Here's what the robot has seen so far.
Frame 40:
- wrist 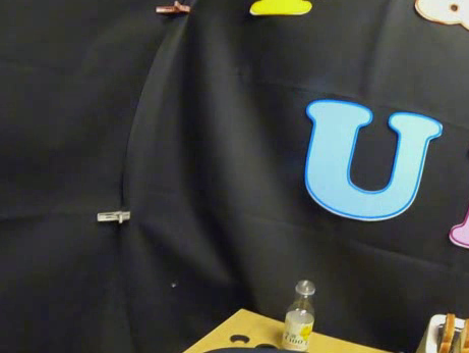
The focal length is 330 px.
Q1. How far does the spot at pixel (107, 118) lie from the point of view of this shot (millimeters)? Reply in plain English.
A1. Close to 873 mm.

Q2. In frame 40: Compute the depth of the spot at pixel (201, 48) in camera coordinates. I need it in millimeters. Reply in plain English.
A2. Roughly 932 mm from the viewpoint.

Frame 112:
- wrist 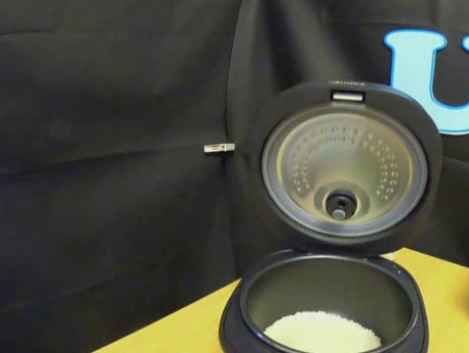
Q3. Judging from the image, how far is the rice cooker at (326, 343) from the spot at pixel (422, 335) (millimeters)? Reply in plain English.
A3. ~148 mm

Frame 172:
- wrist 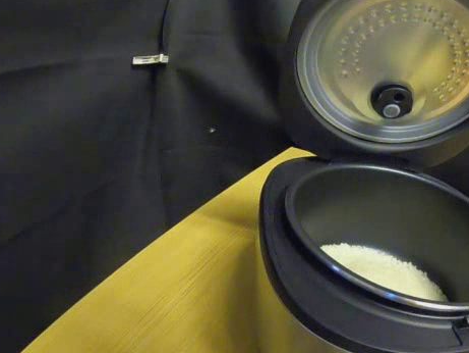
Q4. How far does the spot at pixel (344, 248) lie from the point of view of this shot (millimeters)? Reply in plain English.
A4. I'd estimate 337 mm.

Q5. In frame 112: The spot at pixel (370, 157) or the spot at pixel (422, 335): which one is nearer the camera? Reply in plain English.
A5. That's the spot at pixel (422, 335).

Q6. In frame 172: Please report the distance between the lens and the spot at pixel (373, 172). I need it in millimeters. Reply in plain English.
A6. Approximately 308 mm.

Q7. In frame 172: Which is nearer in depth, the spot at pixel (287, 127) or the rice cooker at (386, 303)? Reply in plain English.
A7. I'd say the rice cooker at (386, 303).

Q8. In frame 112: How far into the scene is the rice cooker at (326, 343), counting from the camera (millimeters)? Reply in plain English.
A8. Somewhere near 358 mm.

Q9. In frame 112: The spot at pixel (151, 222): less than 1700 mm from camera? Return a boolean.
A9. true

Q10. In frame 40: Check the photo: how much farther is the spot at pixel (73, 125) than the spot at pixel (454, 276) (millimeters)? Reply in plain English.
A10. By about 188 mm.

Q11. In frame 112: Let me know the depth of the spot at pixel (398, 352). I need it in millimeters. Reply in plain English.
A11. Estimated at 232 mm.

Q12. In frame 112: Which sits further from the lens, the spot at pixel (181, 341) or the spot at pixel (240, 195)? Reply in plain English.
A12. The spot at pixel (240, 195) is more distant.

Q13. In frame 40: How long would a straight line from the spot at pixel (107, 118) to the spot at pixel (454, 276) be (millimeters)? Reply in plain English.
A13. I'd say 1026 mm.

